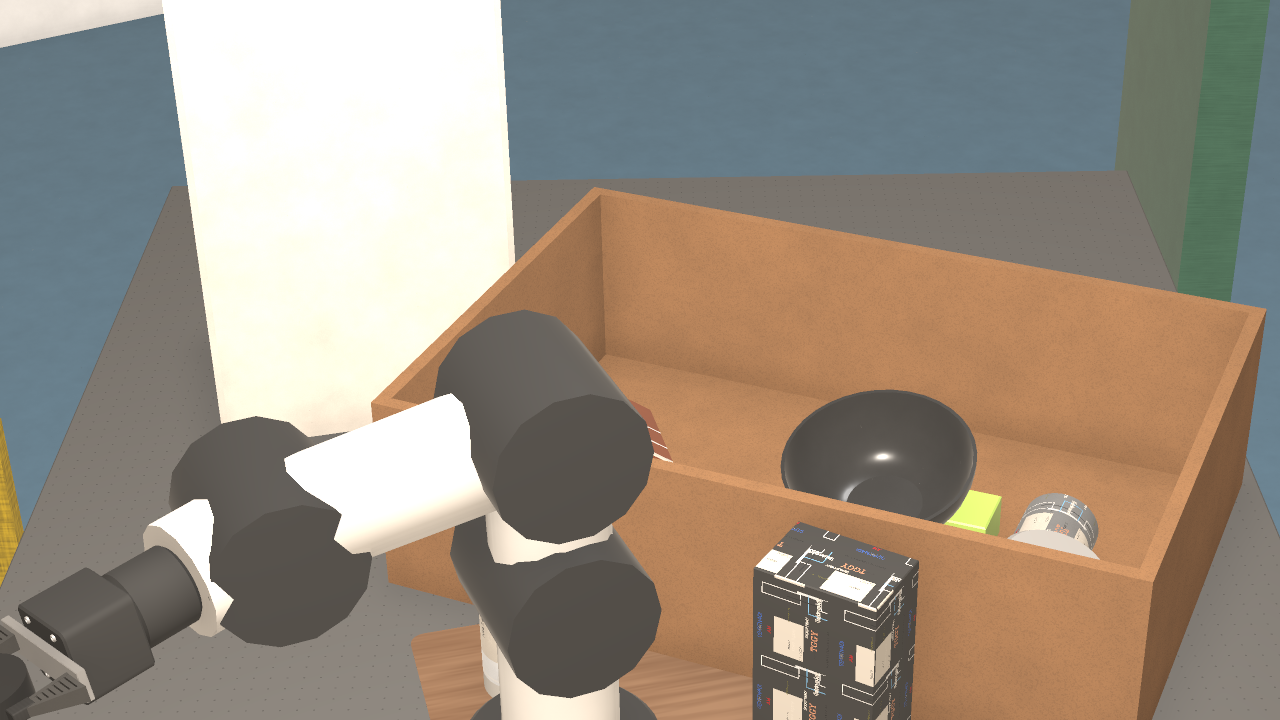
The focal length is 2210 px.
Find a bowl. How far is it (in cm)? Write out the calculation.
Location: (884, 454)
Edge pixels: (796, 428), (975, 469)
Size in the image = sqrt((975 - 796)**2 + (469 - 428)**2) = 184 px
True size ~ 14.8 cm
Depth = focal length * true size / size in the image = 2210 * 14.8 / 184 = 177.8 cm
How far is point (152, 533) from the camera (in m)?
1.43
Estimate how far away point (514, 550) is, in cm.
142.8
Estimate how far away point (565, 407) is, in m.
1.35
